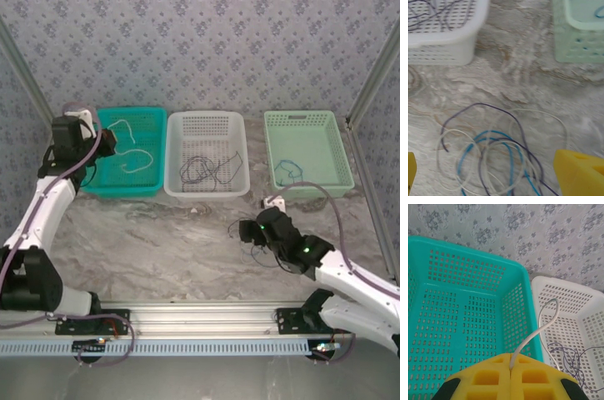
How far is the white basket seen at x=412, y=51 from where the picture was taken? Answer in a sentence.
In camera coordinates, the white basket seen at x=412, y=51 has a depth of 8.1 inches.
For the next grasp on the white basket seen at x=412, y=51, shift left or shift right? Answer in a sentence.
To bring the tool in line with the white basket seen at x=412, y=51, nudge it left.
Vertical misalignment, gripper frame, to the white basket seen at x=412, y=51: how much and which way? Answer in a sentence.
In the end effector frame, the vertical misalignment between the approach axis and the white basket seen at x=412, y=51 is 1.5 inches up.
